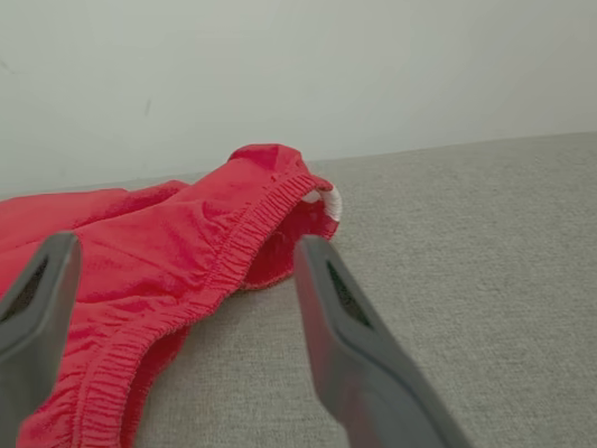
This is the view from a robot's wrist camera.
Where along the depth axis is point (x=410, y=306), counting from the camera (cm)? roughly 27.5 centimeters
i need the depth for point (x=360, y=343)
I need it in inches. roughly 3.3 inches
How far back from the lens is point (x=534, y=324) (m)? roughly 0.265 meters
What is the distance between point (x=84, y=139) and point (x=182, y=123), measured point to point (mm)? roughly 115 millimeters
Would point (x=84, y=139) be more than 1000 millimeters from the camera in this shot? no
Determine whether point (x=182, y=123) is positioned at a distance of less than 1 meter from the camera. yes
